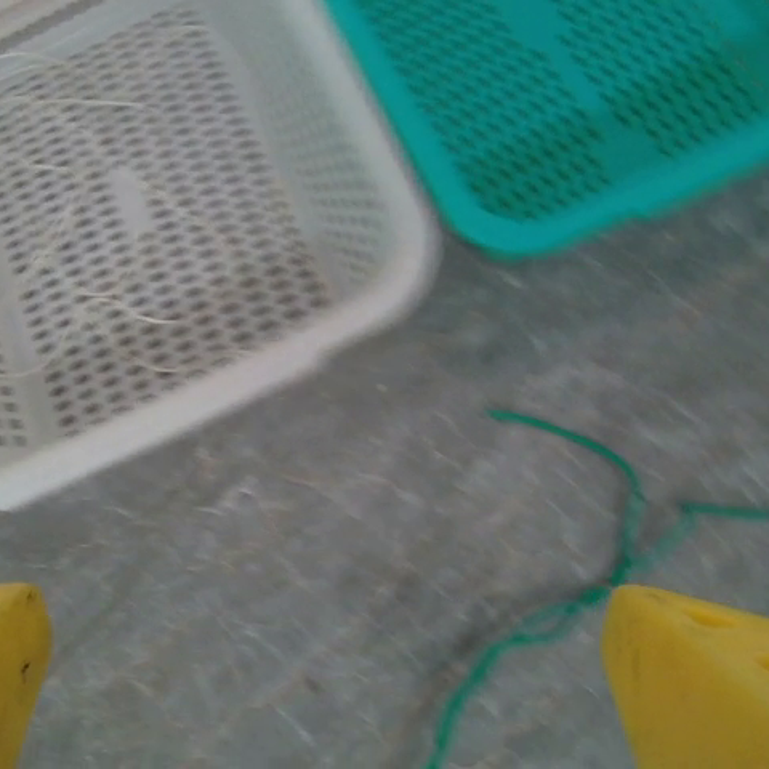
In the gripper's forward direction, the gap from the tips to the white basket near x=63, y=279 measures 11.7 inches.
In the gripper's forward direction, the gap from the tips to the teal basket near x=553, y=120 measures 12.4 inches.
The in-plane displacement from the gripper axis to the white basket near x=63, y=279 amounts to 6.2 inches left and 1.5 inches down.
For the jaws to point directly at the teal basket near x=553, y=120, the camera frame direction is up.
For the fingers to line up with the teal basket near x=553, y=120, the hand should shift 5.1 inches right.
